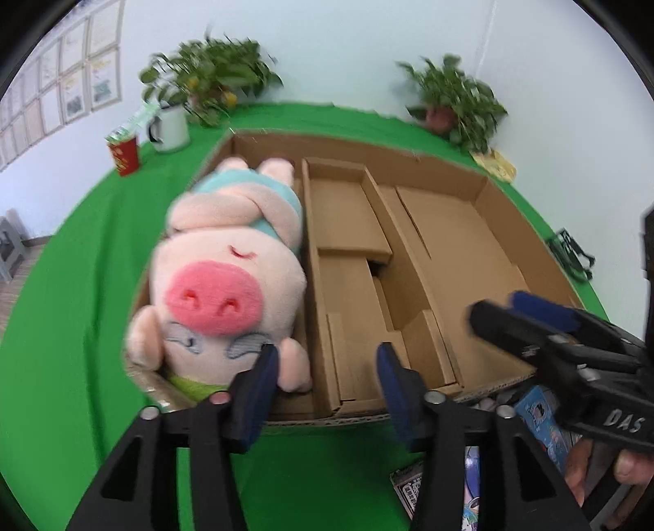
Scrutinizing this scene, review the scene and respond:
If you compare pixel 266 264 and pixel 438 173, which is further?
pixel 438 173

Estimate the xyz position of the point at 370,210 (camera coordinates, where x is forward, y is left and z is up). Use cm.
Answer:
(24.0, -4.3, 7.2)

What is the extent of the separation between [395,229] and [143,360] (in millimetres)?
202

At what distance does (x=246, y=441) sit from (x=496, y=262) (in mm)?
358

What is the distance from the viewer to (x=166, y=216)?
0.269 metres

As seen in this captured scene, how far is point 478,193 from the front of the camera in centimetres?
39.3

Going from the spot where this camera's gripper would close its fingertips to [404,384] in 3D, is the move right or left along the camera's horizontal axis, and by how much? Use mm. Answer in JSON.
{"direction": "right", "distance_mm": 29}

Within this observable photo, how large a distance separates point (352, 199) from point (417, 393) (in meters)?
0.209

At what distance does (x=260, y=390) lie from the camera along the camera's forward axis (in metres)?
0.083

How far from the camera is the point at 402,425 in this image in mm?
74

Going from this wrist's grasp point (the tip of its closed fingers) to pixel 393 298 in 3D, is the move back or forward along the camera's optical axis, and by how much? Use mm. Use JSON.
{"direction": "forward", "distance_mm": 67}

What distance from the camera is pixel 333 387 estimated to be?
0.364 feet

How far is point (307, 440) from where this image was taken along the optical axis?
0.148 m

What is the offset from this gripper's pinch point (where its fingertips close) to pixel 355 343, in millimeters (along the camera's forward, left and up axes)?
(26, -18, -3)

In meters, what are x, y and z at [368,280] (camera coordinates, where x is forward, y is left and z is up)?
(0.190, -0.032, 0.003)

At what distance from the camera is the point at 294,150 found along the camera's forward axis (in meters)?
0.326

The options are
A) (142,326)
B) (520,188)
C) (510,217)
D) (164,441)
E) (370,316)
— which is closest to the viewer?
(164,441)

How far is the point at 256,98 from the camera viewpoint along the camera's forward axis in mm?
777

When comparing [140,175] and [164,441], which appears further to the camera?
[140,175]

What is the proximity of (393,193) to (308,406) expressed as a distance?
0.327 meters

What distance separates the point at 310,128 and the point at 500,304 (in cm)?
57.6

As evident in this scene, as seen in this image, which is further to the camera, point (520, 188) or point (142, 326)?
point (520, 188)

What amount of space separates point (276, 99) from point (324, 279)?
99.4 cm

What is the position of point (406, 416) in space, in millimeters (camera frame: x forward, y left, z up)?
(73, -26, -44)

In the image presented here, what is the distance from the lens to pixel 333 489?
0.416 feet

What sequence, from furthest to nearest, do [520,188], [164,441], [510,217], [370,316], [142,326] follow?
1. [520,188]
2. [510,217]
3. [370,316]
4. [142,326]
5. [164,441]

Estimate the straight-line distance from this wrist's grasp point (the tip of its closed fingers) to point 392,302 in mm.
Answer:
87
